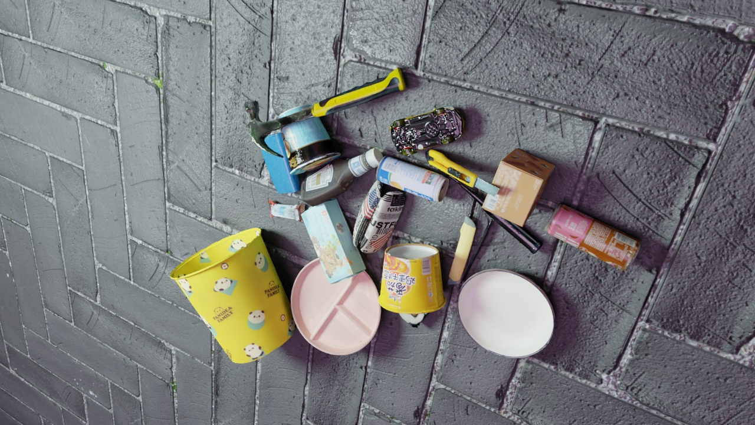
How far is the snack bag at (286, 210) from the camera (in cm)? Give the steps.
Edge pixels: (269, 205), (305, 209)
Actual span ≈ 8.5 cm
Span in the image = √((305 - 269)² + (209 - 205)²) = 36 px
Focal length ≈ 540 px
Depth = focal length × actual span / span in the image = 540 × 8.5 / 36 = 127.5 cm
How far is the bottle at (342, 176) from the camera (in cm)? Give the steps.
Edge pixels: (300, 198), (382, 154)
Actual span ≈ 19.2 cm
Span in the image = √((382 - 300)² + (198 - 154)²) = 93 px
Depth = focal length × actual span / span in the image = 540 × 19.2 / 93 = 111.5 cm
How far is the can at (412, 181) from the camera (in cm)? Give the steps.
Edge pixels: (378, 166), (446, 191)
Actual span ≈ 14.0 cm
Span in the image = √((446 - 378)² + (191 - 166)²) = 72 px
Depth = focal length × actual span / span in the image = 540 × 14.0 / 72 = 105.0 cm
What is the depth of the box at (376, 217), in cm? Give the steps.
Edge pixels: (392, 187), (362, 252)
Actual span ≈ 15.0 cm
Span in the image = √((392 - 362)² + (252 - 187)²) = 72 px
Depth = focal length × actual span / span in the image = 540 × 15.0 / 72 = 112.5 cm
